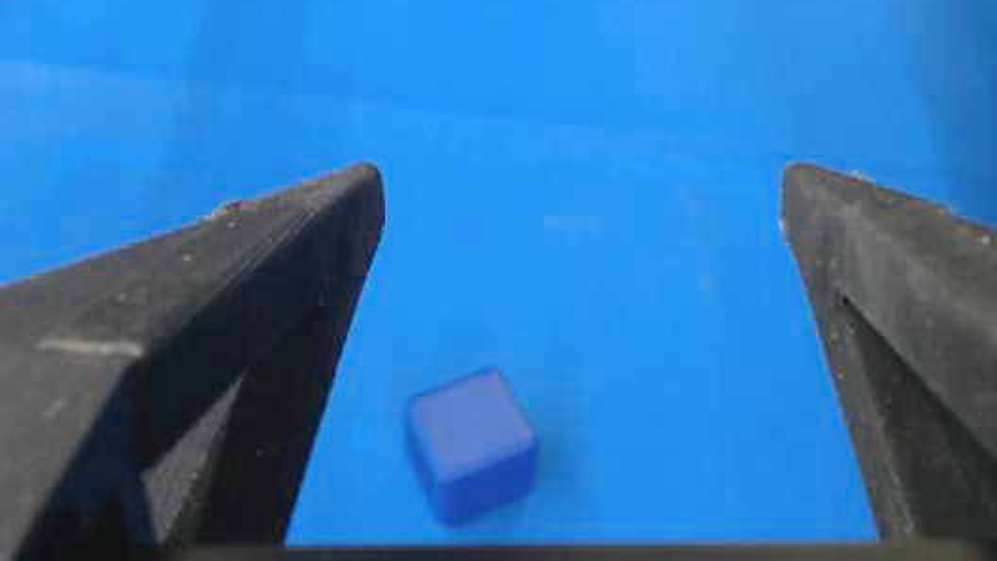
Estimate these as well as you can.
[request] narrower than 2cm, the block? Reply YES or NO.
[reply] NO
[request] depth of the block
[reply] 45.4cm
